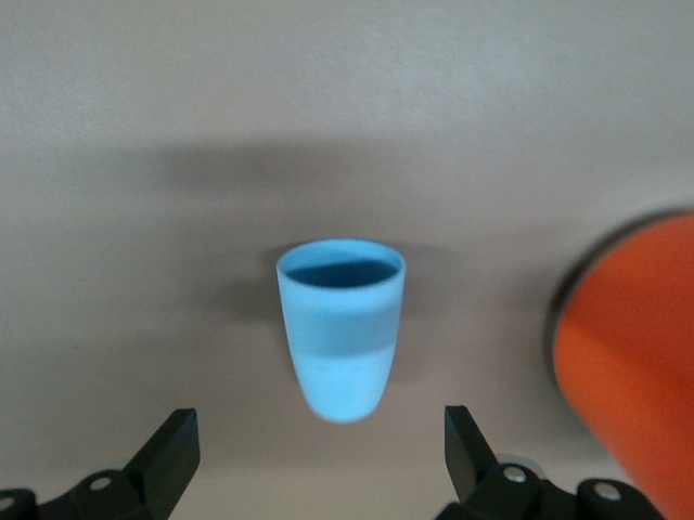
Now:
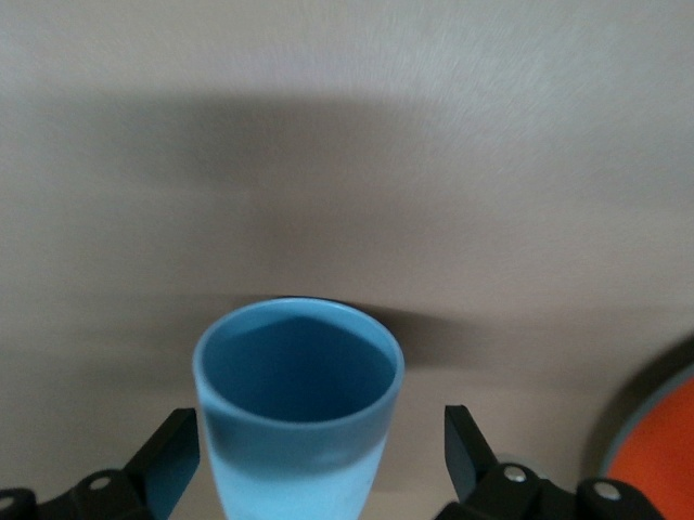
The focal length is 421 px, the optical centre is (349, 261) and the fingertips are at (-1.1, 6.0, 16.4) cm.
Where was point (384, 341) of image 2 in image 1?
[390, 260]
